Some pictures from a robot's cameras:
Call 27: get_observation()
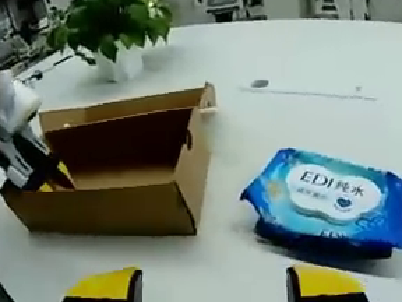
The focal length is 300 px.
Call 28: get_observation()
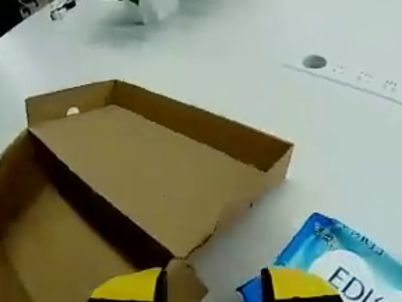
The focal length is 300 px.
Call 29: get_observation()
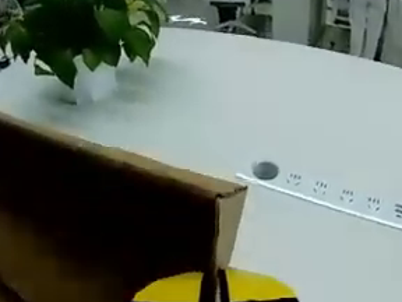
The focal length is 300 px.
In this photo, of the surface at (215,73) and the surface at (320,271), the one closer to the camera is the surface at (320,271).
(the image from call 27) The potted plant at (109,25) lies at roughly 724 mm from the camera.
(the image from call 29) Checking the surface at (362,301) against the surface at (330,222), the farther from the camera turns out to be the surface at (330,222).
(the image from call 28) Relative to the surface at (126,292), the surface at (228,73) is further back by 379 mm.
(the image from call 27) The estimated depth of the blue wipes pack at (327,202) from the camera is 283 mm.
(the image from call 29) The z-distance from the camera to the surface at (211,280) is 102 mm.
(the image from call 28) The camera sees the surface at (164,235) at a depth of 205 mm.
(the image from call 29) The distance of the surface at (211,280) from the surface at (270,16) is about 3374 mm.
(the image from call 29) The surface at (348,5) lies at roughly 2182 mm from the camera.
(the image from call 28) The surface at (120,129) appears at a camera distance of 361 mm.
